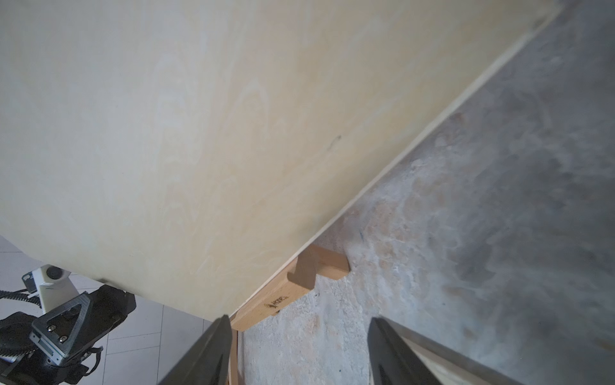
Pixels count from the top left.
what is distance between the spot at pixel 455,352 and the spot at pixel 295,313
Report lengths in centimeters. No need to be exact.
around 18 centimetres
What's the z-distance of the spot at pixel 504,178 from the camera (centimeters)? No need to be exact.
around 9 centimetres
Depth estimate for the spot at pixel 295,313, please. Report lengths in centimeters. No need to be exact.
around 25 centimetres
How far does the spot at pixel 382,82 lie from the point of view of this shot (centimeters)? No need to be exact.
around 6 centimetres
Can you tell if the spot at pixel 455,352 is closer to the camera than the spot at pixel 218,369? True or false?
false
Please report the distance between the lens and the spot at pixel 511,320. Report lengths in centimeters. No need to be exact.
around 9 centimetres
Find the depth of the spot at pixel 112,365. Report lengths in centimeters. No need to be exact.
around 63 centimetres
